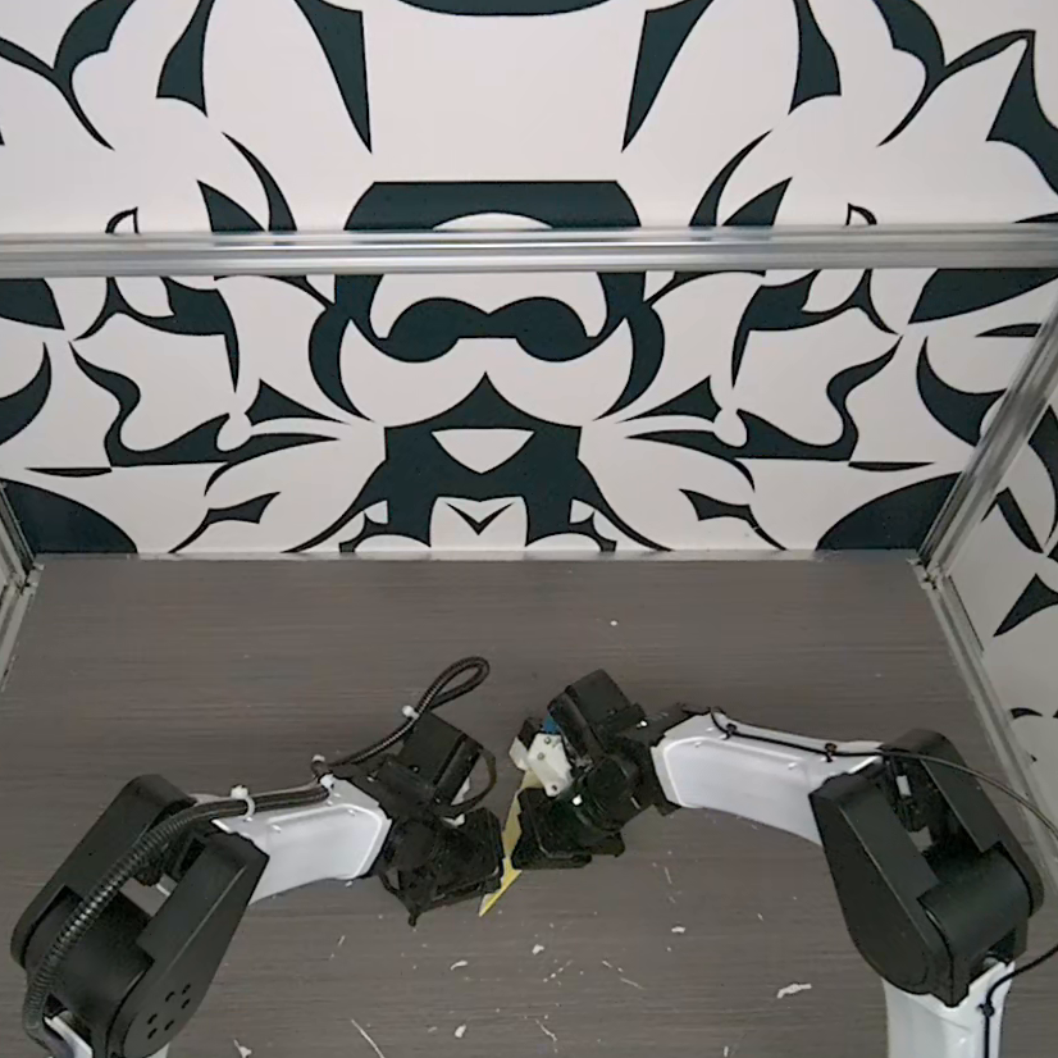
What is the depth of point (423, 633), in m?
1.279
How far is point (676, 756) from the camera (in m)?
0.715
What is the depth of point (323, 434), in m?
1.152
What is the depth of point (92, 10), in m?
0.811
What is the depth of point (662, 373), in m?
1.098
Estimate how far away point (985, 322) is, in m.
1.040
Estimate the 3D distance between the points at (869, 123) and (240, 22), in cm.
56.6
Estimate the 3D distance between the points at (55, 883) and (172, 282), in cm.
70.1
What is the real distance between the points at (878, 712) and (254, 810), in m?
0.838
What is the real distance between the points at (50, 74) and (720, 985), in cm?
100.6
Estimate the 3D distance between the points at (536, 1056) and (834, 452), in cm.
78.3
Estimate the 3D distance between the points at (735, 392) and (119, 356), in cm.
69.3
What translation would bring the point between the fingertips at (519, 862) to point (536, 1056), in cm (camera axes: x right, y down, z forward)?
0.5, 14.6, -11.6
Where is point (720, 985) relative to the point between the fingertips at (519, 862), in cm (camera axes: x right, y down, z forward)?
17.8, 9.6, -7.9
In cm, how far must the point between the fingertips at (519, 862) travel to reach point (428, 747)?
24.0
